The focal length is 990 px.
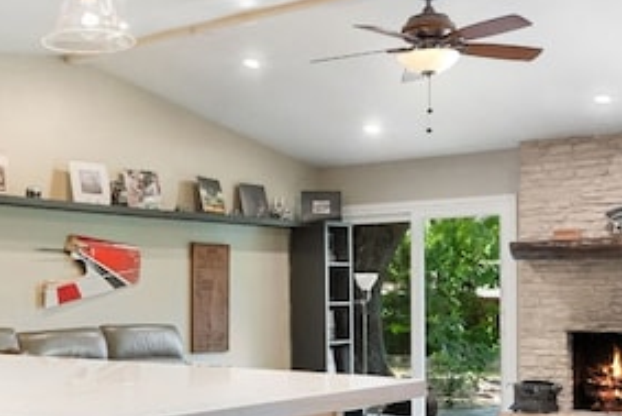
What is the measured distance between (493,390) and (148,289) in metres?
3.20

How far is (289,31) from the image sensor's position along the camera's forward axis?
671 cm

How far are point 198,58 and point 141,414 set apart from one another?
583cm

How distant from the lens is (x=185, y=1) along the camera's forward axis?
19.2 ft

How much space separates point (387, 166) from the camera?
9.50 m

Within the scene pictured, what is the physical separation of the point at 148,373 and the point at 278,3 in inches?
155

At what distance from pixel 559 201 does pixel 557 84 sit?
1.38 metres

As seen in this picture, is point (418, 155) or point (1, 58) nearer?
point (1, 58)

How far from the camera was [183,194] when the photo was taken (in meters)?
8.33

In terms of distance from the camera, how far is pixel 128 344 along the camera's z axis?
7.09 metres

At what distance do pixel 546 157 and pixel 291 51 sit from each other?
2.60 meters

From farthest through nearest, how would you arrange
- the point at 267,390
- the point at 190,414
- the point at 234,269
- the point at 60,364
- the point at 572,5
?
the point at 234,269
the point at 572,5
the point at 60,364
the point at 267,390
the point at 190,414

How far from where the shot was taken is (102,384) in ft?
7.31

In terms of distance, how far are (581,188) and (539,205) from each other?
354 mm

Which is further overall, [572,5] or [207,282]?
[207,282]

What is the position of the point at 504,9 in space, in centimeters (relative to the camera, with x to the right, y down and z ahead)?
(110, -114, 613)

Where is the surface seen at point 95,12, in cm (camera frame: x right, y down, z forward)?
(-54, -49, 249)

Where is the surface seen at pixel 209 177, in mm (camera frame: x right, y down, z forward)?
(-881, -266, 8604)

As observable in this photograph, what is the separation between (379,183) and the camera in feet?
31.3

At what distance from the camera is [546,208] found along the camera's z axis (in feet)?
27.8

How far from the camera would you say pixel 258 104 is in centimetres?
825

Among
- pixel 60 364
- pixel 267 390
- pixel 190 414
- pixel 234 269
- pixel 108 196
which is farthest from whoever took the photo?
pixel 234 269
